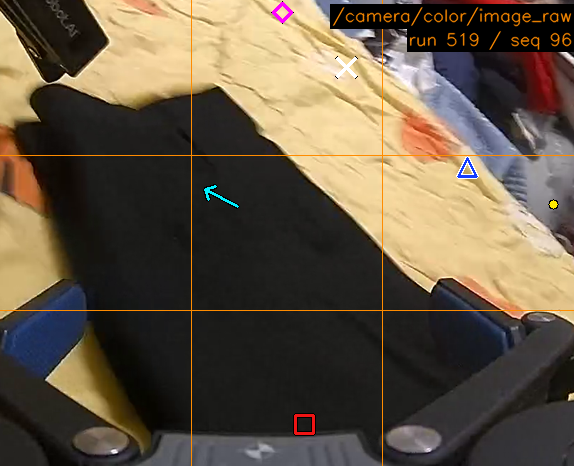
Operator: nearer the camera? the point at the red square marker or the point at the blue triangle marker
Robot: point at the red square marker
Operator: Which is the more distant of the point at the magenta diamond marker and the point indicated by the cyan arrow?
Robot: point at the magenta diamond marker
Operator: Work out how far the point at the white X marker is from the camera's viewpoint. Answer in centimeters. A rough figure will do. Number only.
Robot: 70
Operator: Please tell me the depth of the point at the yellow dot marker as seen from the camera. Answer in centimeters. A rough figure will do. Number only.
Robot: 183
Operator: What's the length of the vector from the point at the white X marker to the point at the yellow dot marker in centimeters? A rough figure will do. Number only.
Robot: 147
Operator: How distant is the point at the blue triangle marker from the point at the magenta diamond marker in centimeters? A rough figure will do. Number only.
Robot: 33
